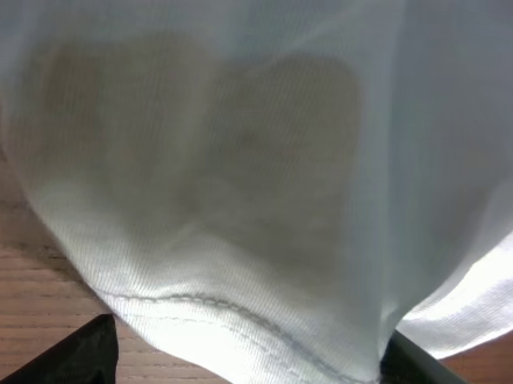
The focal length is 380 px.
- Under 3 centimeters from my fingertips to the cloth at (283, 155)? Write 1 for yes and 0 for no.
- 0
